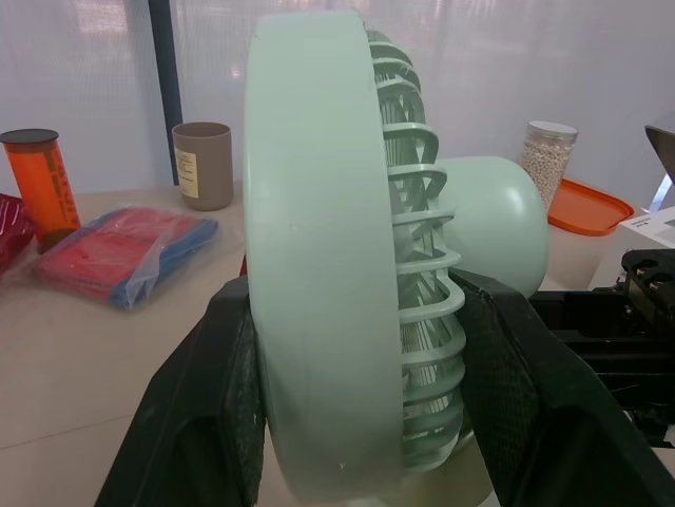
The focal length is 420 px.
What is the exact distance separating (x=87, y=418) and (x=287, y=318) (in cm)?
28.0

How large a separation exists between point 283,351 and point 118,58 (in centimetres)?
70.0

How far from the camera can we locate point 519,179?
12.8 centimetres

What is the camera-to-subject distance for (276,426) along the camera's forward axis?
7.2 centimetres

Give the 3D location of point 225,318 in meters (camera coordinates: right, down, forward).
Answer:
(-0.020, 0.011, 0.072)

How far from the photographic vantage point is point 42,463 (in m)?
0.246

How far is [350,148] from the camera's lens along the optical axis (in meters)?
0.070

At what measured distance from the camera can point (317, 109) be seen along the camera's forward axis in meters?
0.074

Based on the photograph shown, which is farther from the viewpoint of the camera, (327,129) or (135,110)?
(135,110)

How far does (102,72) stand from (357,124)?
691 millimetres

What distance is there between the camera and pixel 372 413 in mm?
69

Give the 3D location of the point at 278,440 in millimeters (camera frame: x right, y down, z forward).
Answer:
(-11, 33, 73)

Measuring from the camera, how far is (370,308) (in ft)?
0.218

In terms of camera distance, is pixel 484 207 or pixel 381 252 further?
pixel 484 207

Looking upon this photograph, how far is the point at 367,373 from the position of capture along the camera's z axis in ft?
0.220

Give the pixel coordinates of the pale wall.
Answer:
[612, 73]

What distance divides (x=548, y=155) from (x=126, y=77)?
0.611m

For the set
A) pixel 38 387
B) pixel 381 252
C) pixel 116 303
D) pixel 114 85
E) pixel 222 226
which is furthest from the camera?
pixel 114 85
